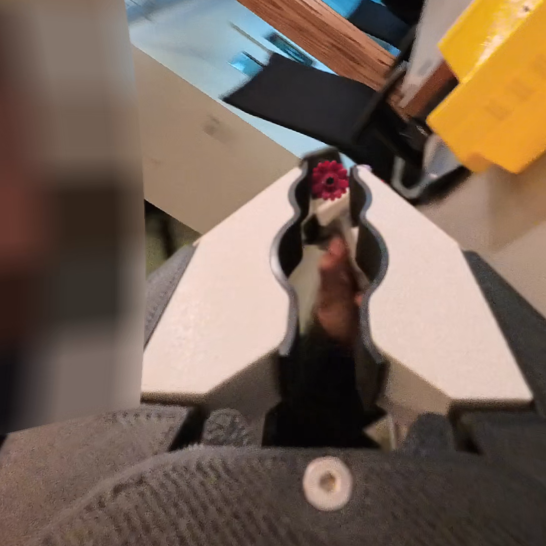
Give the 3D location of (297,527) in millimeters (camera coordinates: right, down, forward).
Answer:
(4, 28, 52)

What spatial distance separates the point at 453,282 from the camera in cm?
8.2

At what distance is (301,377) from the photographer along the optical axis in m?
0.402

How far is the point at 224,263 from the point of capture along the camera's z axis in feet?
0.304

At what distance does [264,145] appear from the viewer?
4339mm

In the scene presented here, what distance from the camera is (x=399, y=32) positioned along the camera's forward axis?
2.019 m

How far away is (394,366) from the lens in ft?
0.230

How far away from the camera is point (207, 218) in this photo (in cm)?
504.3

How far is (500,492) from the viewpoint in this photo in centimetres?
5.1

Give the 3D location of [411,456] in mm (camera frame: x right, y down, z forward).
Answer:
(19, 23, 56)

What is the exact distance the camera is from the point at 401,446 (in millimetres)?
60

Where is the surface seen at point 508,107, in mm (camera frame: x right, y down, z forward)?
(193, -136, 287)
